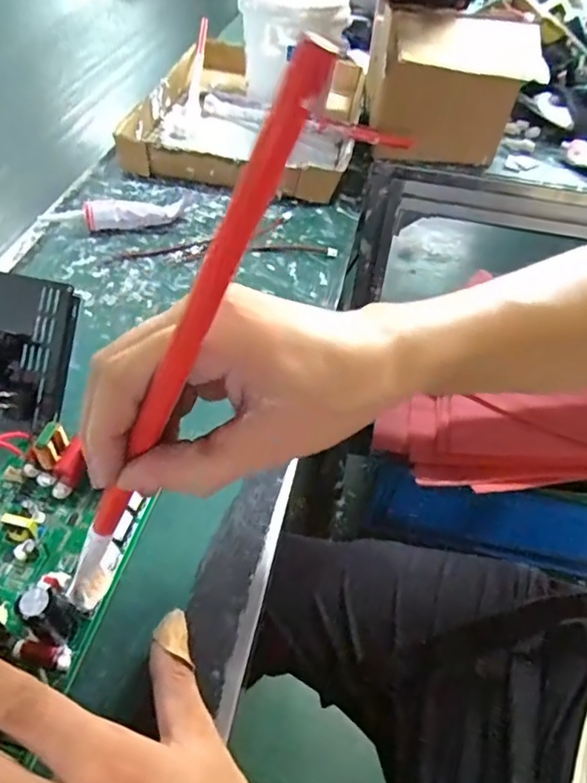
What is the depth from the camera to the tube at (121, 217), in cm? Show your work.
Edge pixels: (38, 219), (183, 211)
Real span across the line of sight ≈ 13.2 cm
Span in the image = √((183 - 38)² + (219 - 211)²) = 145 px
Focal length ≈ 550 px
Depth = focal length · real span / span in the image = 550 · 13.2 / 145 = 50.1 cm
